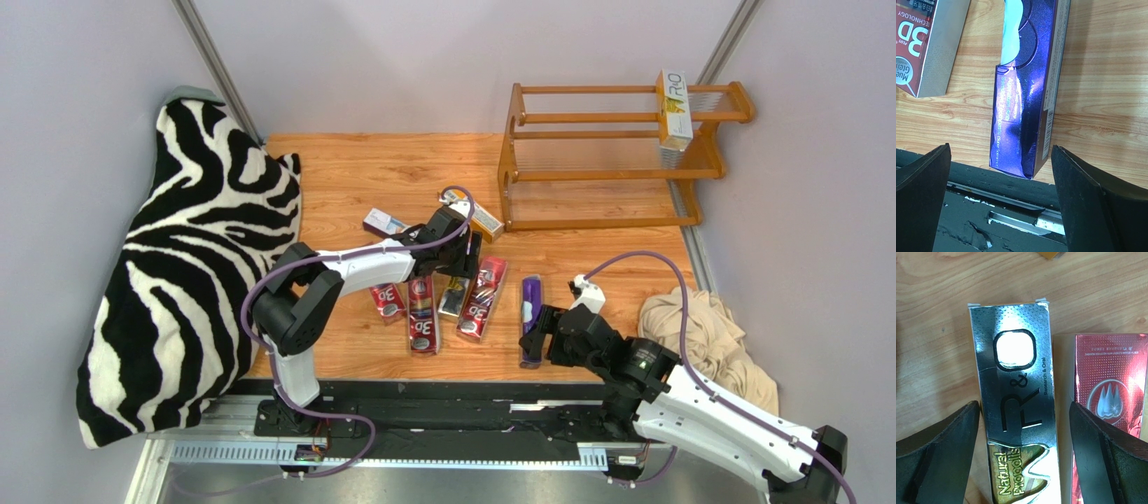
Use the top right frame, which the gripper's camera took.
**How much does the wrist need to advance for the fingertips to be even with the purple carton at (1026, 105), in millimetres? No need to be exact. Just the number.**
32

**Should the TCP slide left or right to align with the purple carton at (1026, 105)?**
right

